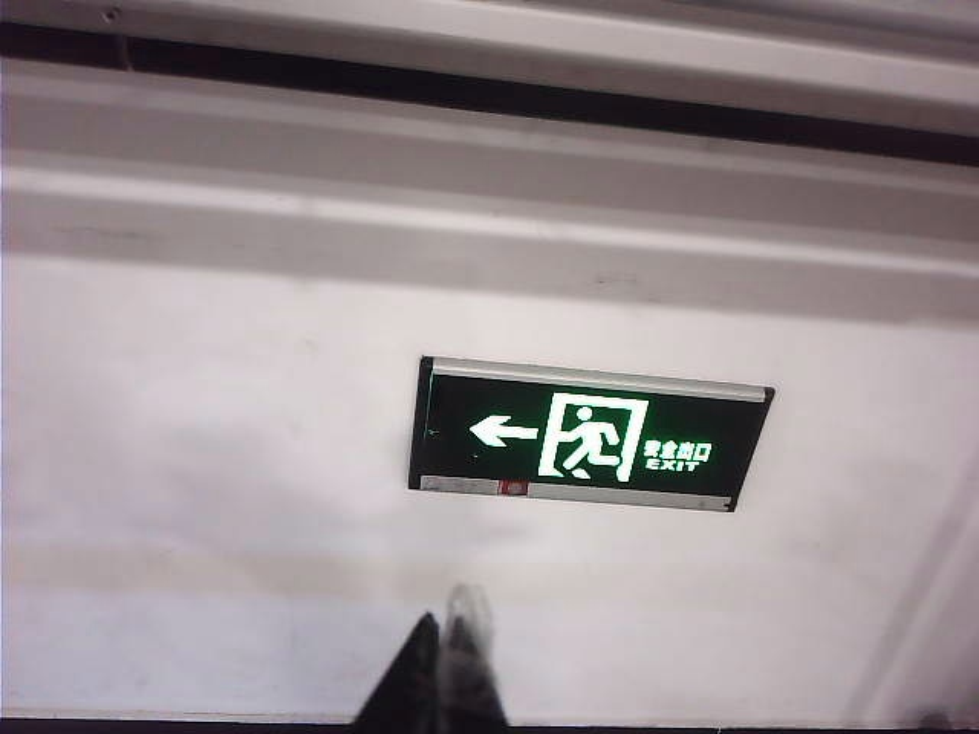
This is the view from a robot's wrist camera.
the depth at the green exit sign at x=500, y=428?
A: 33.1 cm B: 61.5 cm
B
What's the overall length of the green exit sign at x=500, y=428?
A: 138.9 cm B: 30.9 cm C: 65.6 cm
B
